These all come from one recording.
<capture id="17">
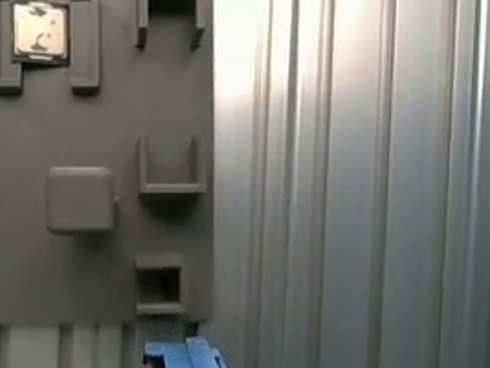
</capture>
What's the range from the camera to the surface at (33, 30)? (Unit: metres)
0.438m
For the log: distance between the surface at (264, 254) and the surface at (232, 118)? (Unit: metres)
0.089m
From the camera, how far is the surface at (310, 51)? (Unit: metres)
0.481m
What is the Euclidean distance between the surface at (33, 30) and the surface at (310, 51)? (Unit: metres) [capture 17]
0.174m
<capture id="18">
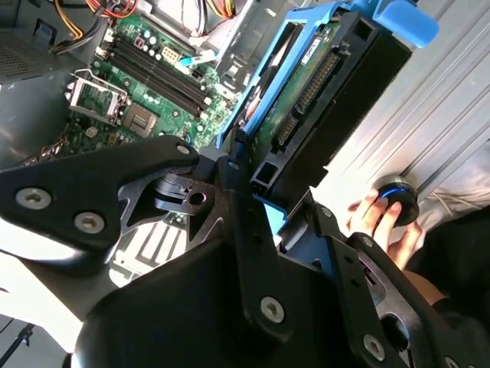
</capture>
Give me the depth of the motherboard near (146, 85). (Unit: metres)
0.398m
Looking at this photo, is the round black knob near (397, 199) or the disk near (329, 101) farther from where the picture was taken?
The round black knob
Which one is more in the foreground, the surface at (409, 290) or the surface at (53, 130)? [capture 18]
The surface at (409, 290)
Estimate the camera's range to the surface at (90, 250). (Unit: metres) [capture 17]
0.442m
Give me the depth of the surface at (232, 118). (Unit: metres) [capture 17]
0.470m
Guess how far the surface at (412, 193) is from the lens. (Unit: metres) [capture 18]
0.442m
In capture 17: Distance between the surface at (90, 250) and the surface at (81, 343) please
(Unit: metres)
0.059m
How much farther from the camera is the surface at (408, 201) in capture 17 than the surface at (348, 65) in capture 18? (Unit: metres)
0.382m
